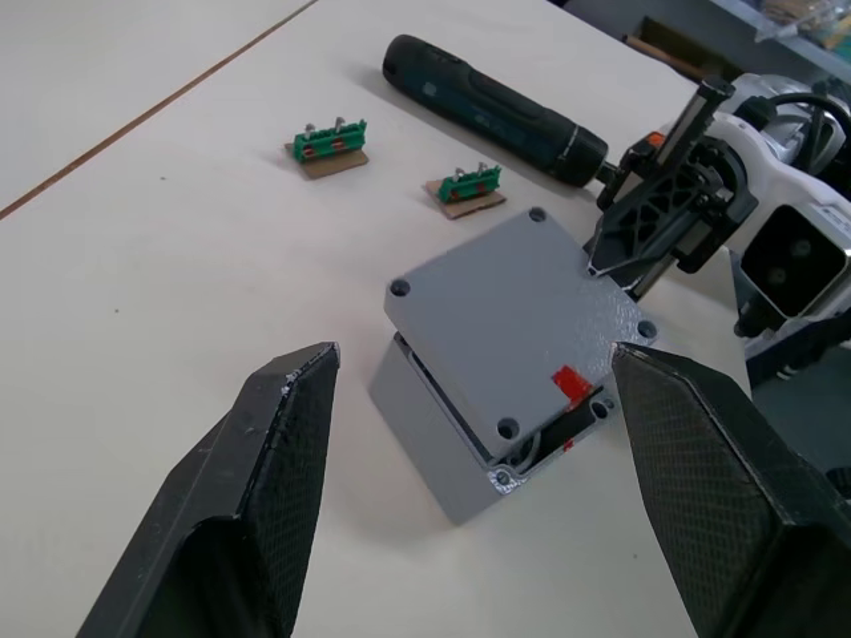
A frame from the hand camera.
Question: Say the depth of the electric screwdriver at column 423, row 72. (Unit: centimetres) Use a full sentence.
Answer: The electric screwdriver at column 423, row 72 is at a depth of 35.4 centimetres.

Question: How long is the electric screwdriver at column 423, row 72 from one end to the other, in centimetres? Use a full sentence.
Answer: Measured end to end, the electric screwdriver at column 423, row 72 is approximately 16.7 centimetres.

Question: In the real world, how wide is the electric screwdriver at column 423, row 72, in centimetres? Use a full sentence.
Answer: To grasp the electric screwdriver at column 423, row 72, the gripper must open about 3.5 centimetres.

